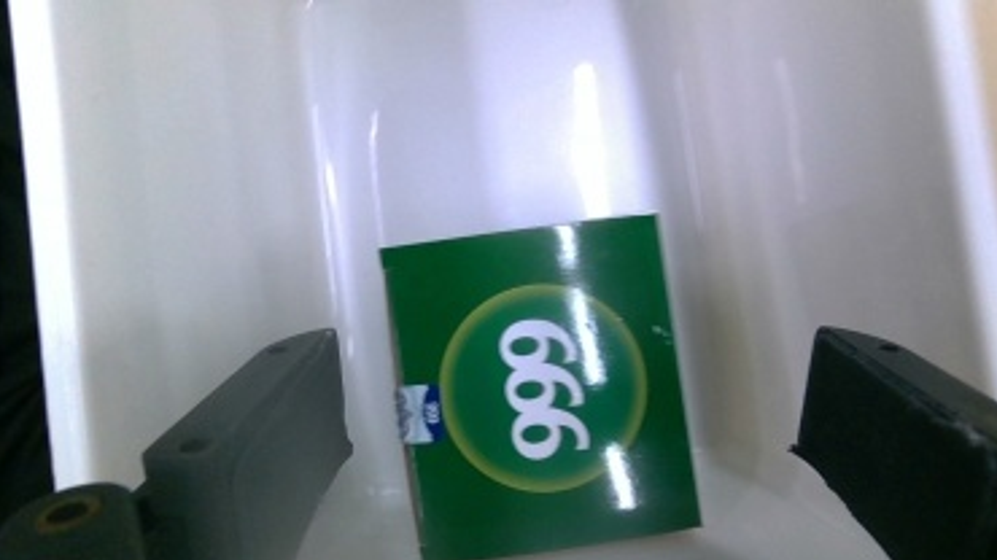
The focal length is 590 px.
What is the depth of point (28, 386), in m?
0.30
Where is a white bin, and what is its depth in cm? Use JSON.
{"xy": [168, 259], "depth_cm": 14.0}
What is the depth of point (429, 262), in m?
0.15
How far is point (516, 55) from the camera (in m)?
0.24
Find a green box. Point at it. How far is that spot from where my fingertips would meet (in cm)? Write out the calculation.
Where the fingertips would meet: at (568, 356), depth ~ 11.2 cm
Green box: at (545, 415), depth ~ 15.2 cm
Forward = object depth - fingertip depth = 15.2 - 11.2 = 4.0 cm
Right of the fingertips ~ -0.3 cm
Down from the fingertips ~ 1.8 cm
Straight-line distance = sqrt(forward**2 + right**2 + down**2) = sqrt(4.0**2 + (-0.3)**2 + 1.8**2) = 4.4 cm
